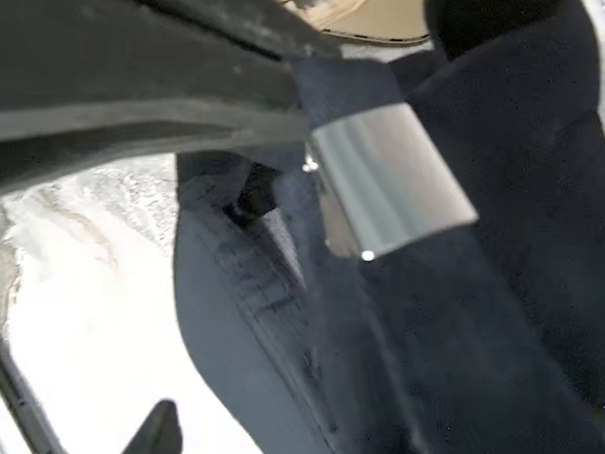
The range from the camera to point (101, 215) is 19.0 inches.
Along the camera's viewing axis, point (194, 438) is 16.0 inches out.
Between point (0, 260) and point (146, 435), the lens is nearest to point (146, 435).
Relative to the camera, point (148, 328) sits at a depth of 17.3 inches.
